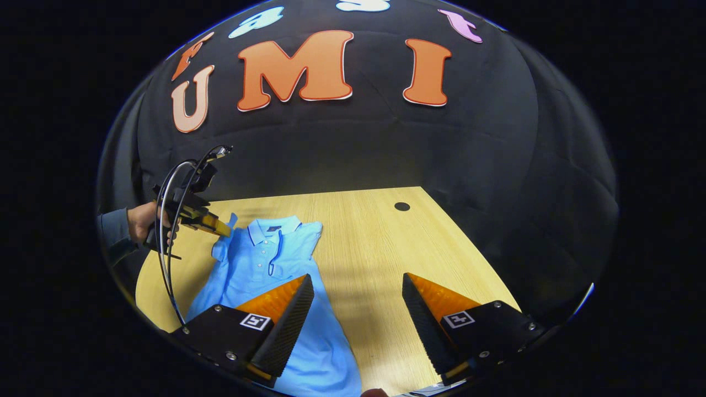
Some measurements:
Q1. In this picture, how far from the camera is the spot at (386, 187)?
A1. 66 cm.

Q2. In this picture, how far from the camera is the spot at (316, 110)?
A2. 43 cm.

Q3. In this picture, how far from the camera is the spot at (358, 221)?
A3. 50 cm.

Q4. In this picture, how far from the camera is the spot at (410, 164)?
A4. 59 cm.

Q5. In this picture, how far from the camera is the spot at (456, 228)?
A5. 44 cm.

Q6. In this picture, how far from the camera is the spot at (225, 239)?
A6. 34 cm.

